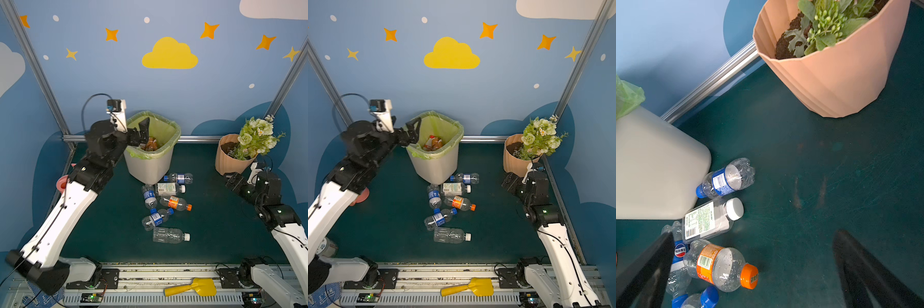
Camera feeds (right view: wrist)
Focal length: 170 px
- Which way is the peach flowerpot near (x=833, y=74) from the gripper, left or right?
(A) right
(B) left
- (A)
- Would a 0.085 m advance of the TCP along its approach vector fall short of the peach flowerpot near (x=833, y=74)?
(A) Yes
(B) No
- (A)
